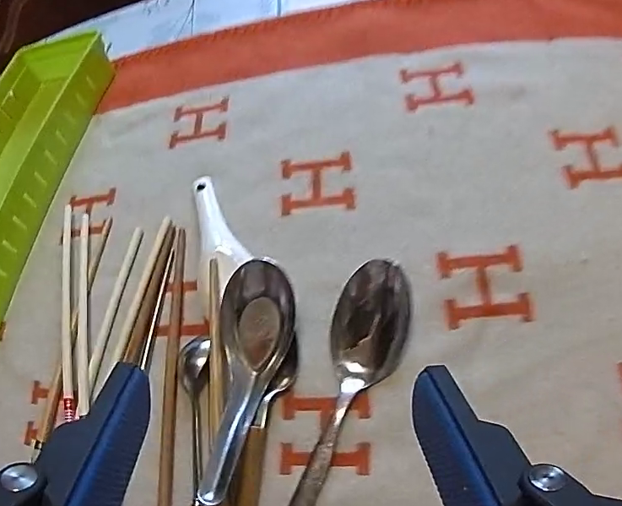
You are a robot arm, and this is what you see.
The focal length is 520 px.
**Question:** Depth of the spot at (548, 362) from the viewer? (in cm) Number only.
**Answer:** 23.6

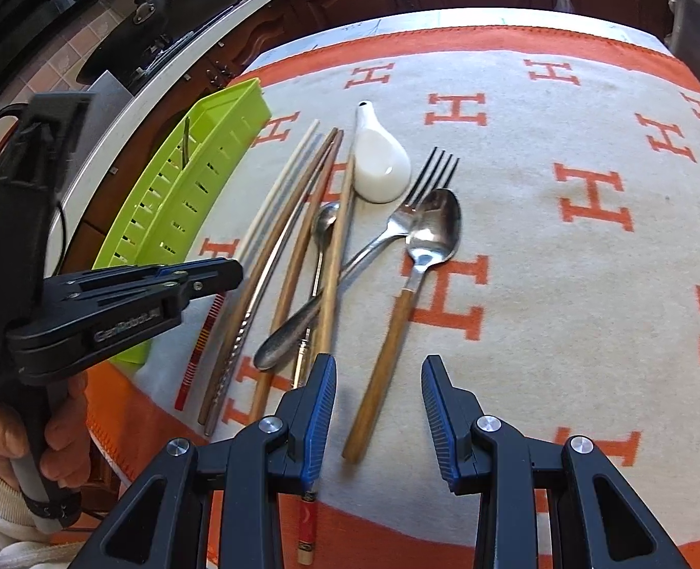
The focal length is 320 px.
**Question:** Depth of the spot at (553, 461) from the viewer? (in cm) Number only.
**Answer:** 6.0

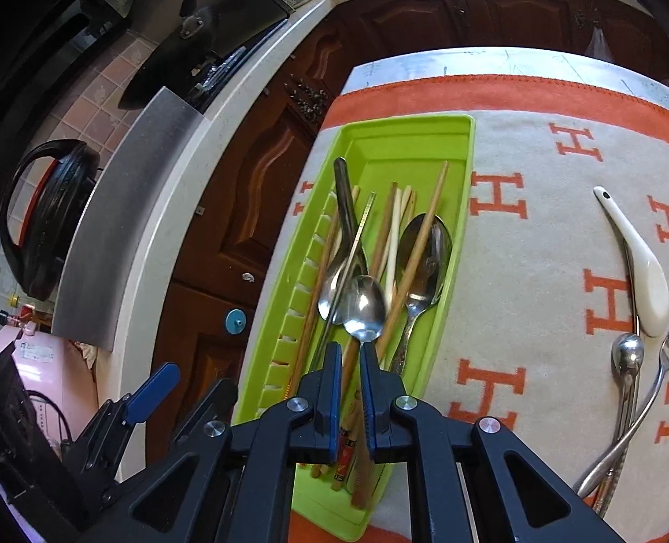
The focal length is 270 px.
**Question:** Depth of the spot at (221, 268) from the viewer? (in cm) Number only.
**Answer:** 35.1

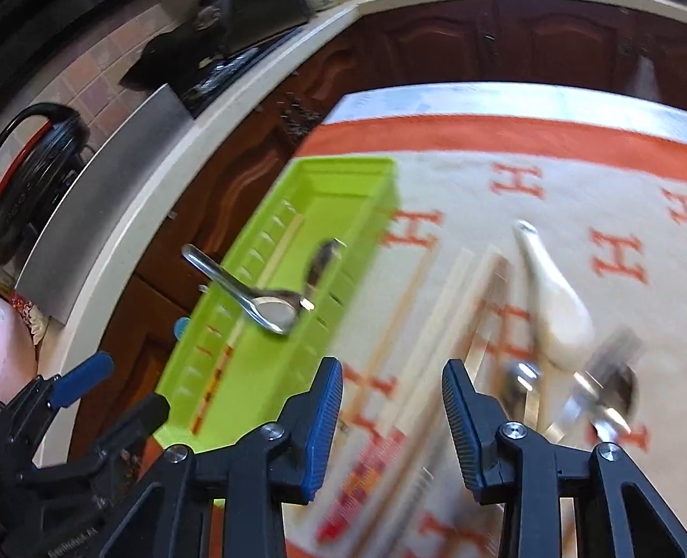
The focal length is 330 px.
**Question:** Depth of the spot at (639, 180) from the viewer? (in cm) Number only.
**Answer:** 20.4

